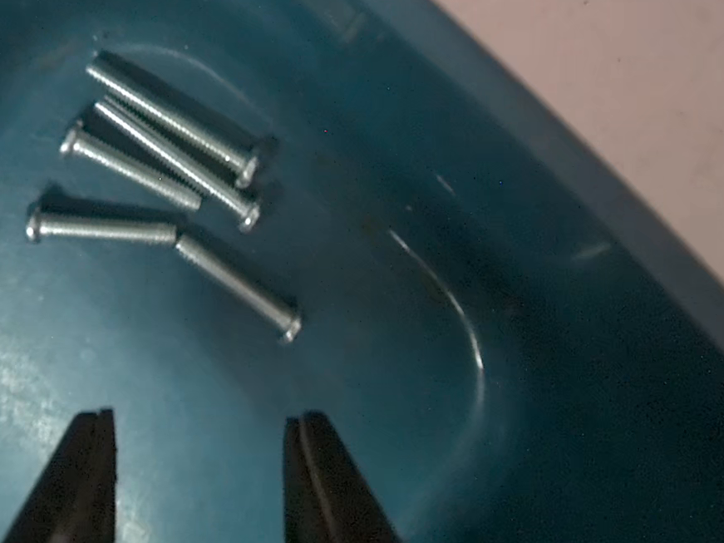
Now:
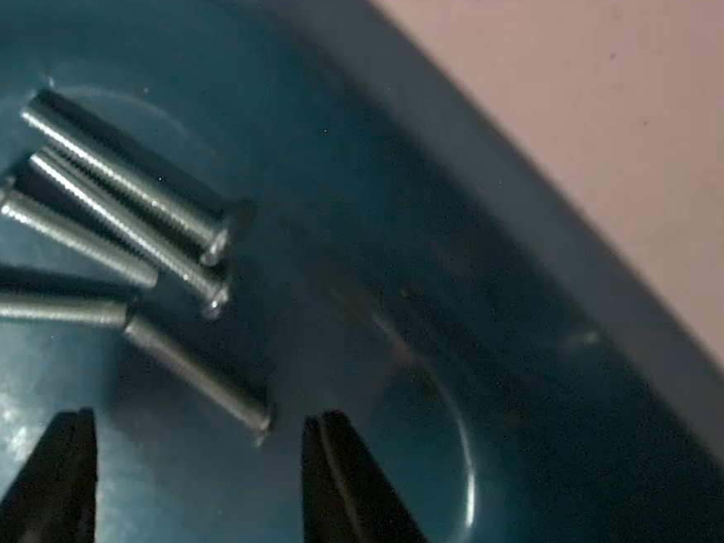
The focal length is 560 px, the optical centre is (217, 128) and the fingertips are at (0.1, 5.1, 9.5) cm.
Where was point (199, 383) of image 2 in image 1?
[238, 292]
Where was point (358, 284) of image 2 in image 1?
[372, 204]
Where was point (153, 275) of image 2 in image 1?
[197, 199]
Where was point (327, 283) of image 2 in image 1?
[343, 204]
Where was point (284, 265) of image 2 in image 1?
[307, 189]
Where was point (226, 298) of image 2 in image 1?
[258, 215]
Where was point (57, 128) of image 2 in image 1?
[115, 80]
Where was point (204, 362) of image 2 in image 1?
[241, 274]
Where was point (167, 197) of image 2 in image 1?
[206, 133]
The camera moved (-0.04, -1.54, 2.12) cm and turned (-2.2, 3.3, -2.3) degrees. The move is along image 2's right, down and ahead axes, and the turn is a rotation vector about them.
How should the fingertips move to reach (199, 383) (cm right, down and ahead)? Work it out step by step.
Same point in image 1: (238, 292)
Lens distortion: small
With the camera's turn undone = (238, 292) rotated by (2.2, -3.3, 2.3) degrees = (200, 269)
Parallax in y = 269 - 383 = -114 px
Pixels from centre = 269 - 128 = 141 px
Depth = (focal length * move down - pixels from centre * move ahead) / parallax = (560 * (-1.54) - 141 * 2.12) / (-114) = (-862.4 - 298.92) / (-114) = -1161.32 / (-114) = 10.2 cm
Right of the camera ~ -0.3 cm
Down from the camera ~ 4.3 cm
Offset = (right, down, depth) - fingertips = (-0.3, 4.3, 10.2) - (0.1, 5.1, 9.5) = (-0.4, -0.8, 0.7) cm
Between the fingers? maybe
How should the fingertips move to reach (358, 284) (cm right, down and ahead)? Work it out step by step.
Same point in image 1: (372, 204)
Lens distortion: small
With the camera's turn undone = (372, 204) rotated by (2.2, -3.3, 2.3) degrees = (334, 187)
Parallax in y = 187 - 284 = -97 px
Pixels from centre = 187 - 128 = 59 px
Depth = (focal length * move down - pixels from centre * move ahead) / parallax = (560 * (-1.54) - 59 * 2.12) / (-97) = (-862.4 - 125.08) / (-97) = -987.48 / (-97) = 10.2 cm
Right of the camera = (x - centre x) * depth / focal length = (358 - 217) * 10.2 / 560 = 2.6 cm
Down from the camera = (y - centre y) * depth / focal length = (284 - 128) * 10.2 / 560 = 2.8 cm
Offset = (right, down, depth) - fingertips = (2.6, 2.8, 10.2) - (0.1, 5.1, 9.5) = (2.5, -2.3, 0.7) cm
Between the fingers? no
